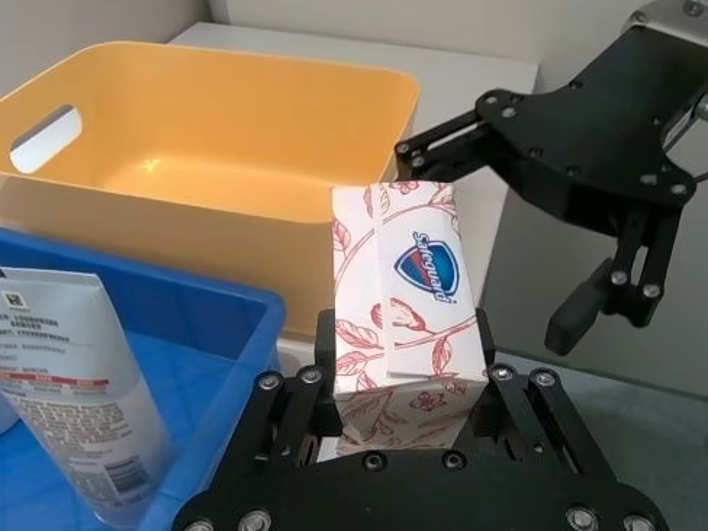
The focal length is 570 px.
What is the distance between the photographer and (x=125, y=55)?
45.6 centimetres

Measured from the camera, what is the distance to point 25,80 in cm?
54.1

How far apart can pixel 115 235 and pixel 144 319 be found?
0.198 feet

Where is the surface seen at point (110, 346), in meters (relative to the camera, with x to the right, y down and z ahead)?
(-0.090, 0.030, 0.217)

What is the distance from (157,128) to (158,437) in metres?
0.306

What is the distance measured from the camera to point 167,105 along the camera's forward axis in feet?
1.563

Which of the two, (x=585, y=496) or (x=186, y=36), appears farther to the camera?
(x=186, y=36)

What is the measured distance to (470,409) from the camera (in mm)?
155

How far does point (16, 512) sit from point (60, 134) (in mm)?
365

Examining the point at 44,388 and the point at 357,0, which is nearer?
the point at 44,388

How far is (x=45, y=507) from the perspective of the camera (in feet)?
1.028

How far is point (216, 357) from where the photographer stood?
37.9 centimetres

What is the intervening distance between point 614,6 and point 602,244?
347 mm

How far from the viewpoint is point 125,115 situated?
48.0 cm

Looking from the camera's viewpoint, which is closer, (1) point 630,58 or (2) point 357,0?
(1) point 630,58

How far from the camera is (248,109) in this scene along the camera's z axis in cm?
46.3

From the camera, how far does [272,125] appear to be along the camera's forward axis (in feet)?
1.530

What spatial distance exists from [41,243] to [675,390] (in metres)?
1.035

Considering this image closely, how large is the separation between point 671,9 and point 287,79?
0.280 m

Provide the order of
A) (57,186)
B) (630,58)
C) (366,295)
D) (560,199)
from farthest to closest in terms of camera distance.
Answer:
(57,186) > (630,58) > (560,199) > (366,295)

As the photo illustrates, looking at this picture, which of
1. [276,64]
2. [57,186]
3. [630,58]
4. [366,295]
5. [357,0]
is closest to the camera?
[366,295]

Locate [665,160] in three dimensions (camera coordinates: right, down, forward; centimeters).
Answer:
(10.8, -3.7, 19.1)

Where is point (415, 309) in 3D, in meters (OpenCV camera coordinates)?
(0.016, 0.011, 0.147)
